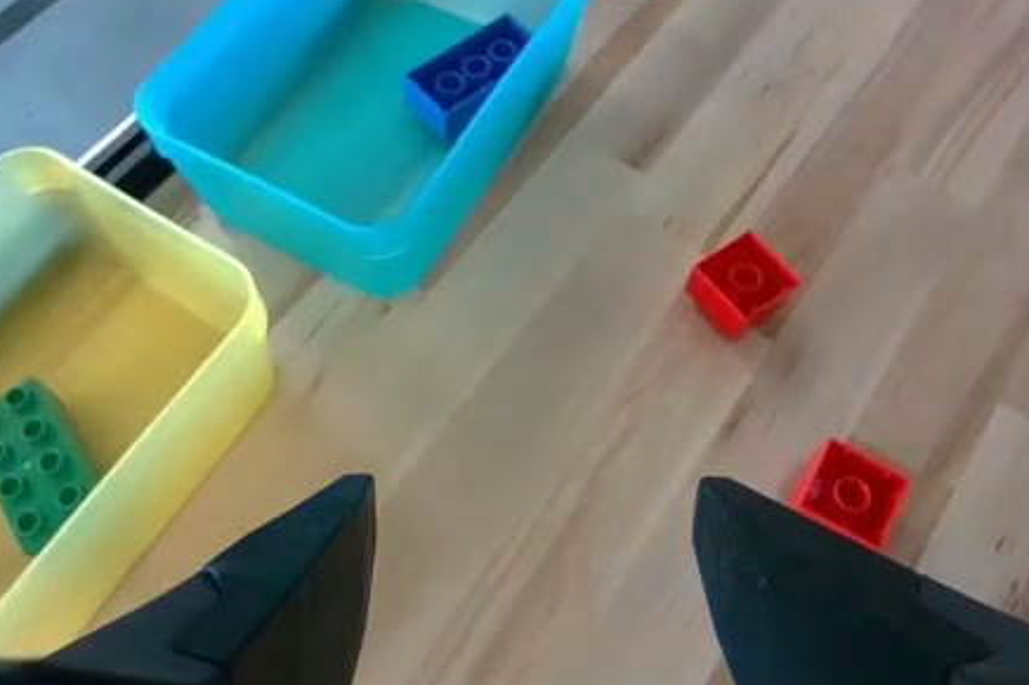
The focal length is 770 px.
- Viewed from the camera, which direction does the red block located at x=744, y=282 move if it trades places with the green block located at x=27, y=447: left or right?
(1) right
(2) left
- 2
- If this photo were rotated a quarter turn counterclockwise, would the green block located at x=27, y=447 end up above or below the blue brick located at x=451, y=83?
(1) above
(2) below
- 2
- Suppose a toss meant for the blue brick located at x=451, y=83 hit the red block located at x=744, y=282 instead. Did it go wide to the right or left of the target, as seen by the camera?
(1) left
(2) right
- 2
